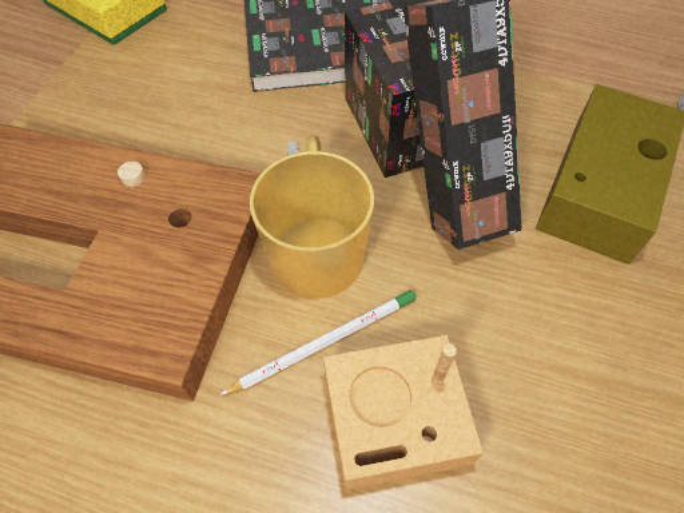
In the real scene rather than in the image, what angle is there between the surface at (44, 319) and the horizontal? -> About 0°.
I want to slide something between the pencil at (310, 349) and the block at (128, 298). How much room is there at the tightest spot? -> About 1.6 centimetres.
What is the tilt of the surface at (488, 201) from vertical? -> About 34°.
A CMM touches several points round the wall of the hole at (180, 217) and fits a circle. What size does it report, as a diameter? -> About 1.5 centimetres.
